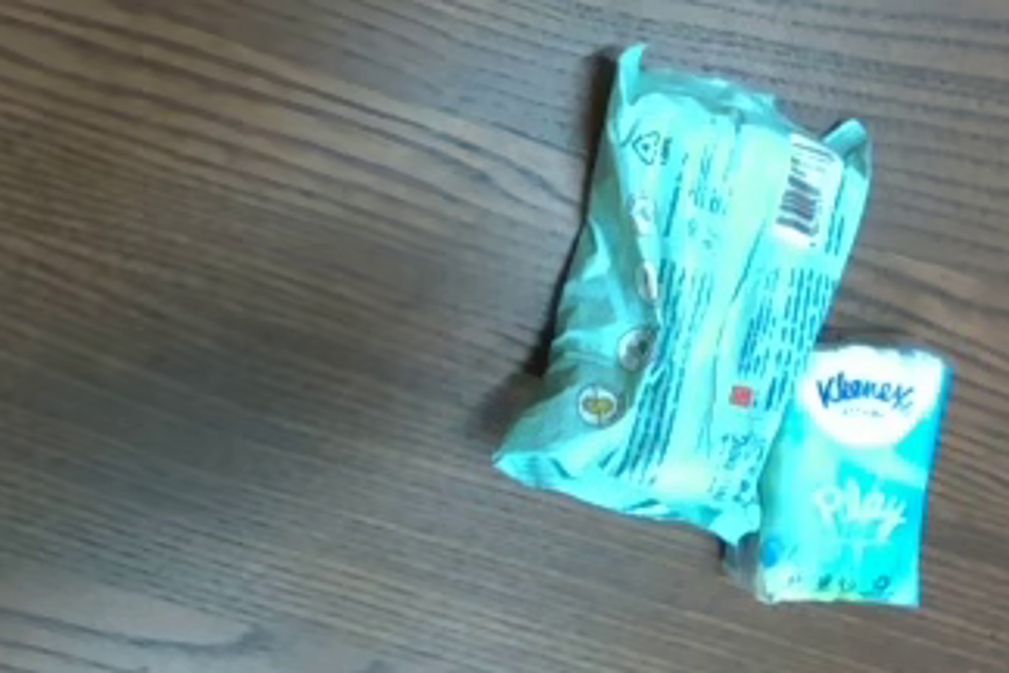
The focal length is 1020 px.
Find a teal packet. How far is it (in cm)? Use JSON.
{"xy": [724, 191], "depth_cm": 26.9}
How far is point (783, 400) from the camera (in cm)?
27.0
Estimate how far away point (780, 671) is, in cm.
31.9
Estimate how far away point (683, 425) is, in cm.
26.6
